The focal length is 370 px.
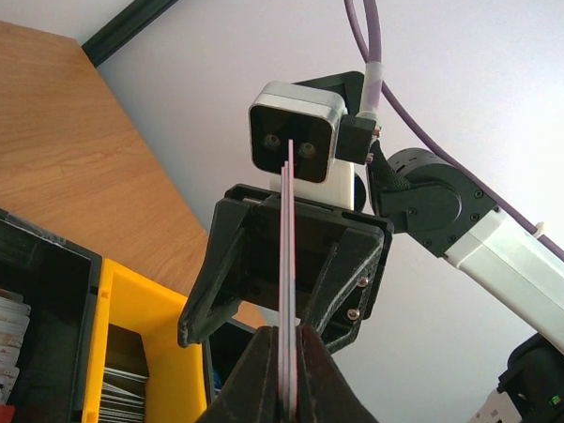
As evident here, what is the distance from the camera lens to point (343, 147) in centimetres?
18.1

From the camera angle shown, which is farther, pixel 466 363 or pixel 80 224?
pixel 466 363

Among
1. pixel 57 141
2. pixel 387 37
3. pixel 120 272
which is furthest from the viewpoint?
pixel 387 37

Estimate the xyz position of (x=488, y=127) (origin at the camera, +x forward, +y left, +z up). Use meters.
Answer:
(0.571, -0.321, 0.132)

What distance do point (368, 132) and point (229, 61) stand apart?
0.511 meters

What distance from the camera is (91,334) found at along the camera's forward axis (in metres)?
0.257

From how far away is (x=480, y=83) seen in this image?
55.9cm

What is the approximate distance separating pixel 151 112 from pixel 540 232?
1.979ft

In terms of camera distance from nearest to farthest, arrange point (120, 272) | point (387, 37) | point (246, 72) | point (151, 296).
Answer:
point (120, 272)
point (151, 296)
point (387, 37)
point (246, 72)

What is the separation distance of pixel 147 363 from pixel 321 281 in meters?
0.284

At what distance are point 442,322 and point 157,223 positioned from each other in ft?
1.747

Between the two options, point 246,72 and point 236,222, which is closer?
point 236,222

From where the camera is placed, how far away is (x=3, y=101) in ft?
1.294

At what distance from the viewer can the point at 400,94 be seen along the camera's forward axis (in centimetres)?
58.2

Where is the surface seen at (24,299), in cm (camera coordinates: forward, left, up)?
(29.3, 21.0, -7.2)

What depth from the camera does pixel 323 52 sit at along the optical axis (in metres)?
0.592

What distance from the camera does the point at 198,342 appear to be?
0.527ft

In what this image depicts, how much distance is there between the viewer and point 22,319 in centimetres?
28.0

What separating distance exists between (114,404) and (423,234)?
0.294 metres

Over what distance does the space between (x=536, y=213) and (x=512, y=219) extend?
397mm

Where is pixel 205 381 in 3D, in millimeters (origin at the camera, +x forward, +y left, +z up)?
(338, 72, -158)

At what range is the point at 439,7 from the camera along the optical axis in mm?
543

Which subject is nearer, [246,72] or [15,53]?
[15,53]
